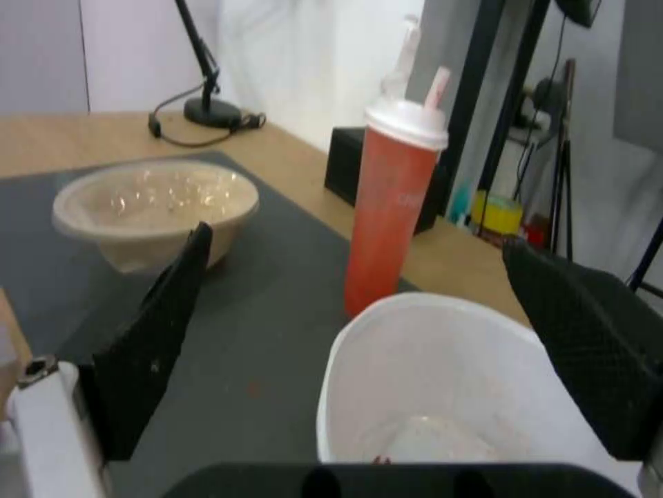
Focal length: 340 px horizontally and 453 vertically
(1) If I'm looking through this camera, how far away is point (351, 339)?
Solution: roughly 24.7 cm
(2) How far into the scene is point (130, 371), counting from the camera?
Solution: roughly 7.8 cm
(3) Say the depth of point (219, 432).
Solution: roughly 27.4 cm
(4) What's the camera's distance to point (92, 207)?
Solution: roughly 35.8 cm
(5) What distance separates point (351, 339) from point (605, 247)?
Solution: roughly 259.8 cm
(6) Point (259, 297) is how far from the camera?
Solution: roughly 40.5 cm
